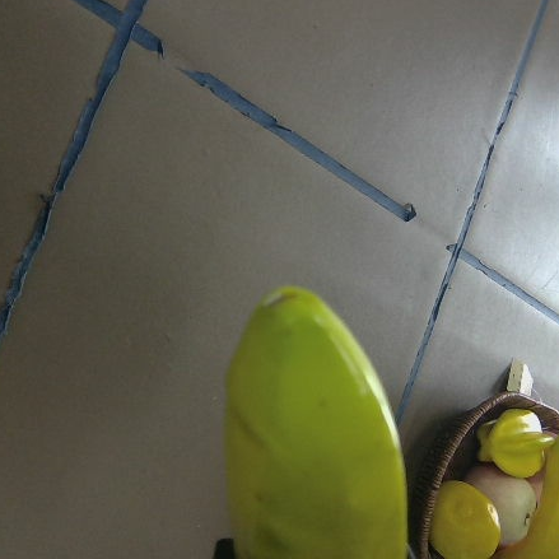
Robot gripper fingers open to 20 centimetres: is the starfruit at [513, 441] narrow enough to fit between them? Yep
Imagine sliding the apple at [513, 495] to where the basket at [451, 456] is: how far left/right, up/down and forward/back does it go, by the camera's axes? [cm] Left: 7.8 centimetres / up: 5.5 centimetres / back: 3.9 centimetres
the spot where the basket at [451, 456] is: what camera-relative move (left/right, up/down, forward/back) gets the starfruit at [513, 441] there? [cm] Left: 7.9 centimetres / down: 0.1 centimetres / back: 4.4 centimetres
